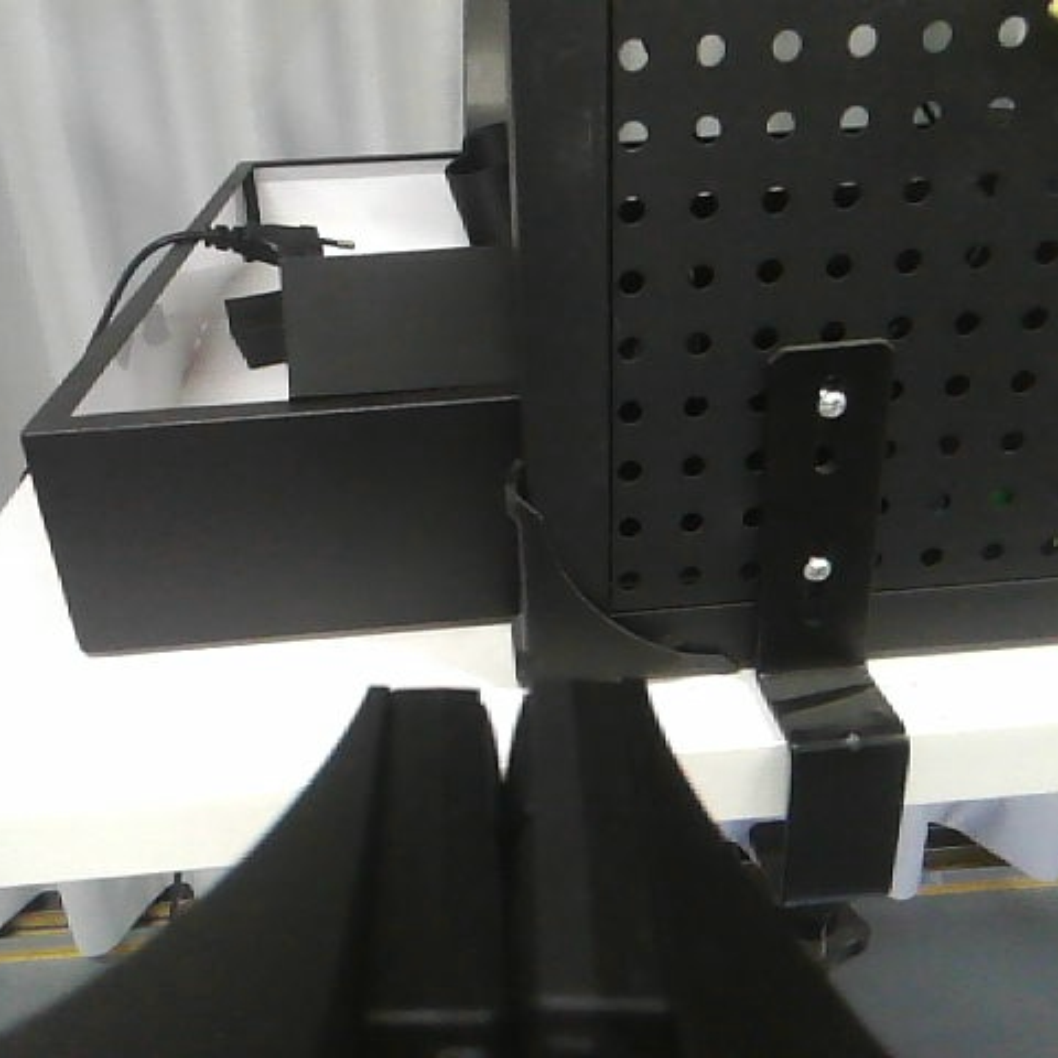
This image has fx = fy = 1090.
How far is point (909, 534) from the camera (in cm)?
28.0
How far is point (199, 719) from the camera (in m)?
0.294
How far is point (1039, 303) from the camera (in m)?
0.254
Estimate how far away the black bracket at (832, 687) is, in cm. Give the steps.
Real span ~ 14.4 cm
Edge pixels: (827, 899), (842, 344)
Span in the image = sqrt((842 - 827)**2 + (899 - 344)**2) = 555 px
Distance = focal length * real span / span in the image = 1090 * 14.4 / 555 = 28.3 cm
